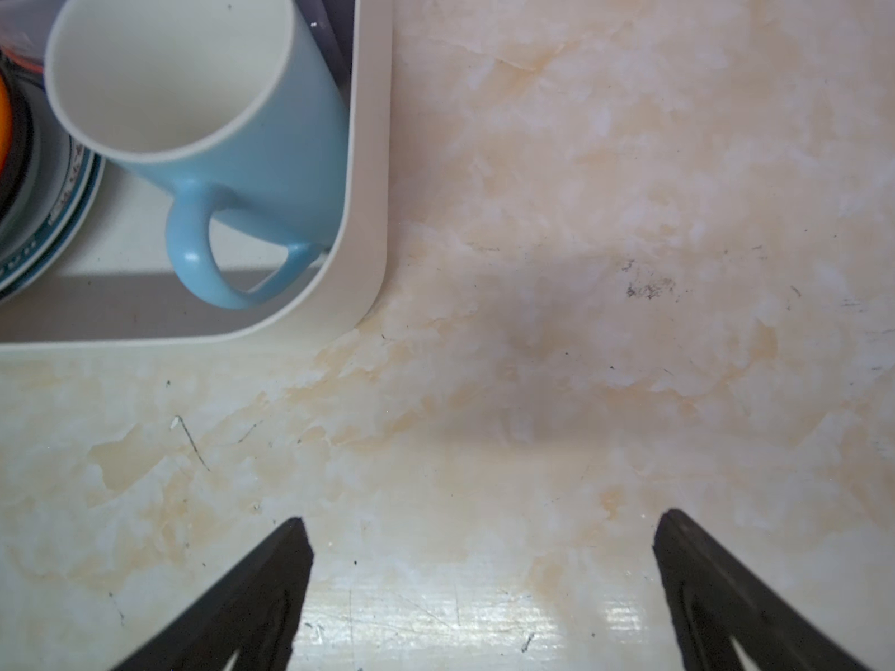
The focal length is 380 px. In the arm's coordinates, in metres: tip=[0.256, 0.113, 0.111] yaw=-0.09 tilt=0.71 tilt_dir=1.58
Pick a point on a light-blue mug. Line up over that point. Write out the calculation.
Light-blue mug: pixel (194, 89)
Spot straight below the gripper: (497, 472)
Gap right in the image ≈ -0.119 m
Gap up in the image ≈ 0.150 m
Image right, in the arm's axes = (cos(yaw), sin(yaw)) = (cos(-0.09), sin(-0.09)) = (0.996, -0.090)
Image up, in the arm's axes = (-sin(yaw), cos(yaw)) = (0.090, 0.996)
Move = gap right * image right + gap up * image up = -0.119 * (0.996, -0.090) + 0.150 * (0.090, 0.996) = (-0.105, 0.160) m
Goal = tip + move = (0.256, 0.113) + (-0.105, 0.160) = (0.151, 0.273) m
Length of the move = sqrt((-0.105)^2 + 0.160^2) = 0.191 m
Already lined up (within 0.02 m)? 0.191 >= 0.02, so no
